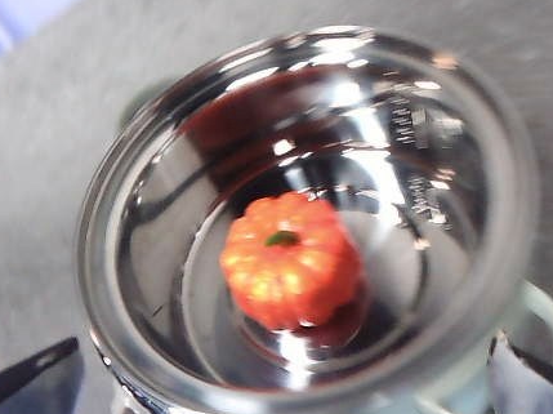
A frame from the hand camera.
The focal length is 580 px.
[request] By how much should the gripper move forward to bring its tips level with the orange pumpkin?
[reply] about 0.169 m
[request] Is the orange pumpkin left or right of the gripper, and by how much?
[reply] right: 0.002 m
